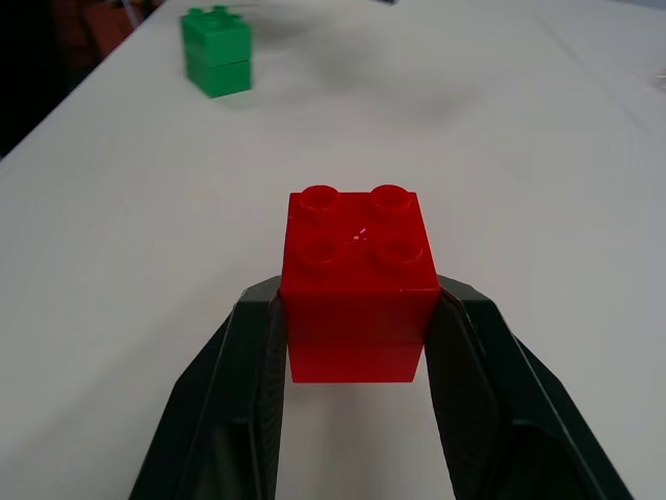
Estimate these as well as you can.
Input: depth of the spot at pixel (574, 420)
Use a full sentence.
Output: Measured from the camera, the spot at pixel (574, 420) is 6.0 cm away.
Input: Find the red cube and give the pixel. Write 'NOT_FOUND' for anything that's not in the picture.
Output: (359, 282)
